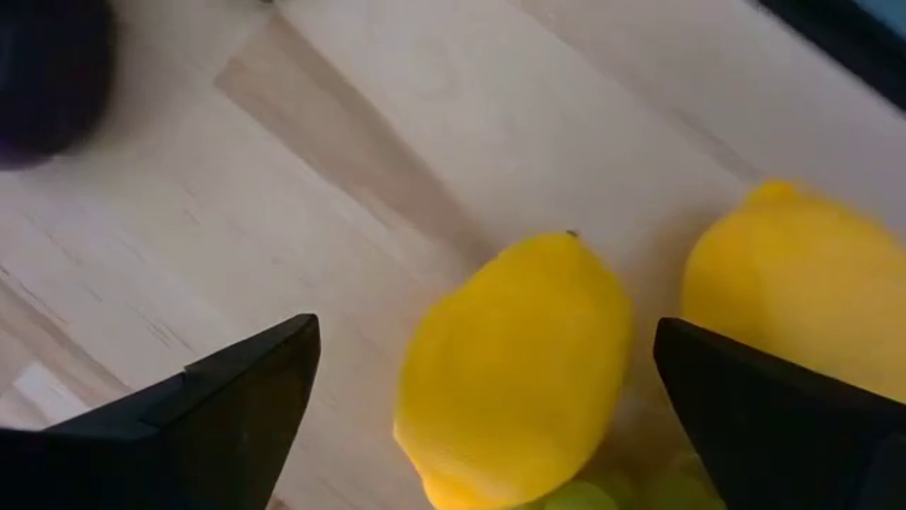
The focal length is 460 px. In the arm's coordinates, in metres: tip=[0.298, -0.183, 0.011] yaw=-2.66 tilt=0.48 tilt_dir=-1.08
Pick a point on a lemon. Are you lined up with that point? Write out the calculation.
Lemon: at (513, 371)
Spot straight below the gripper: (498, 339)
Error right in the picture ≈ 0.001 m
Error up in the picture ≈ -0.006 m
Picture right, in the arm's axes = (cos(yaw), sin(yaw)) = (cos(-2.66), sin(-2.66)) = (-0.886, -0.463)
Picture up, in the arm's axes = (-sin(yaw), cos(yaw)) = (0.463, -0.886)
Move = error right · picture right + error up · picture up = 0.001 · (-0.886, -0.463) + (-0.006) · (0.463, -0.886) = (-0.004, 0.005) m
Target = tip + move = (0.298, -0.183) + (-0.004, 0.005) = (0.294, -0.178) m
Distance to move = √((-0.004)² + 0.005²) = 0.006 m
Lined up (within 0.02 m)? 0.006 < 0.02, so yes
